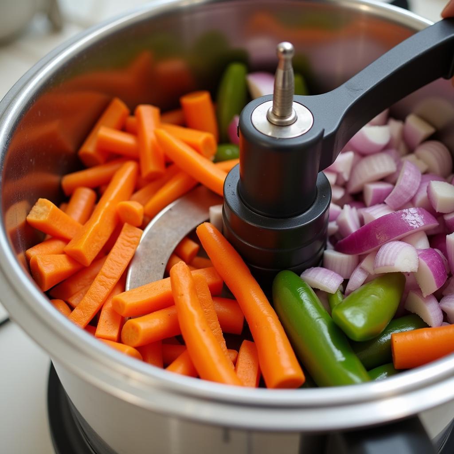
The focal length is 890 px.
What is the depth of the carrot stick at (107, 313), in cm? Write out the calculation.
Edge pixels: (123, 274), (109, 340)
Actual span ≈ 2.9 cm
Span in the image = √((123 − 109)² + (340 − 274)²) = 67 px
Depth = focal length × actual span / span in the image = 890 × 2.9 / 67 = 38.5 cm
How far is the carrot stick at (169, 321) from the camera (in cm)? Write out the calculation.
Edge pixels: (121, 330), (243, 315)
Actual span ≈ 5.1 cm
Span in the image = √((243 − 121)² + (330 − 315)²) = 123 px
Depth = focal length × actual span / span in the image = 890 × 5.1 / 123 = 36.9 cm
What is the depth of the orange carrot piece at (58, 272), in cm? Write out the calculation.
Edge pixels: (39, 287), (78, 263)
Actual span ≈ 2.1 cm
Span in the image = √((78 − 39)² + (287 − 263)²) = 46 px
Depth = focal length × actual span / span in the image = 890 × 2.1 / 46 = 40.6 cm
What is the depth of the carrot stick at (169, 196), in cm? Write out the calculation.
Edge pixels: (144, 214), (192, 177)
Actual span ≈ 3.0 cm
Span in the image = √((192 − 144)² + (214 − 177)²) = 61 px
Depth = focal length × actual span / span in the image = 890 × 3.0 / 61 = 43.8 cm
